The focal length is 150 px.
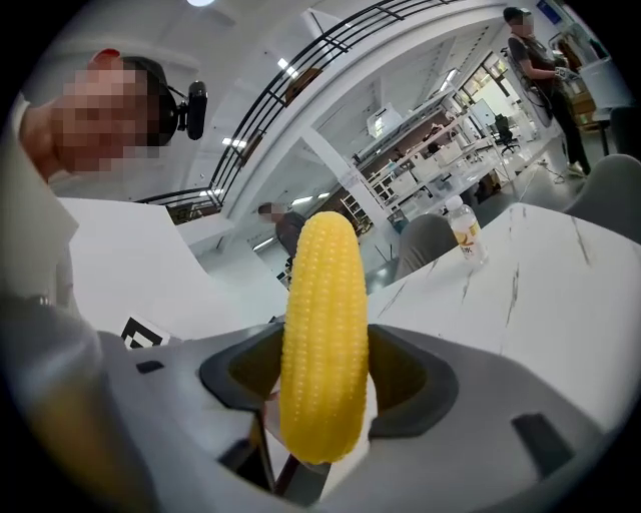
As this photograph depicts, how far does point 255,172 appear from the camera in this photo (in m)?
2.291

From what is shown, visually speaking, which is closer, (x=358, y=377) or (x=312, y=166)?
(x=358, y=377)

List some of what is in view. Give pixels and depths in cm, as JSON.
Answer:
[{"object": "small drink bottle", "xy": [463, 229], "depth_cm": 28.3}, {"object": "yellow corn cob", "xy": [323, 342], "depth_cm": 8.7}]

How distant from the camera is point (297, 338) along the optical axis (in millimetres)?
91

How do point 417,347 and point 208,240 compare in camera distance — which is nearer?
point 417,347

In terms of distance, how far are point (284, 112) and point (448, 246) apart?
2.520 meters

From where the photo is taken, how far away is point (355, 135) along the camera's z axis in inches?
124.02

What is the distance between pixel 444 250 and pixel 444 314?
0.541 metres

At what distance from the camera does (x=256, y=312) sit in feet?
11.792

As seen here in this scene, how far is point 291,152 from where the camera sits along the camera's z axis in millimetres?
2116

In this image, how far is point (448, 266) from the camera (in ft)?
1.312

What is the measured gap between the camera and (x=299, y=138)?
190.2 centimetres

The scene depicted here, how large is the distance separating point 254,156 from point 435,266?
2.743 meters

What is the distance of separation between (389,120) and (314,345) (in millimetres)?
2455

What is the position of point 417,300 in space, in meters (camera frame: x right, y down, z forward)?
(0.269, 0.140, 0.392)

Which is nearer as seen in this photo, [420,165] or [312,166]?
[420,165]

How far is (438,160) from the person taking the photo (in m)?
1.550

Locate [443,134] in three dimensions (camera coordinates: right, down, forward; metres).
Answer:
(1.649, -1.638, 1.463)
